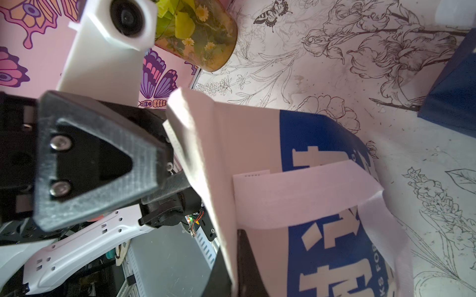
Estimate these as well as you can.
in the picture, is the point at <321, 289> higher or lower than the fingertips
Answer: In the picture, the point at <321, 289> appears lower than the fingertips.
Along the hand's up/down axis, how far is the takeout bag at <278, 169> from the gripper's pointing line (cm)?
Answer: Jog 3 centimetres up.
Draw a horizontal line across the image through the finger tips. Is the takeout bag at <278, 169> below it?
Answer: No.
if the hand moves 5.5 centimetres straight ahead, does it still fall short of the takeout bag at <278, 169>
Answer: no
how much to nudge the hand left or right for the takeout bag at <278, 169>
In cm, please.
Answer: About 3 centimetres to the right, I think.
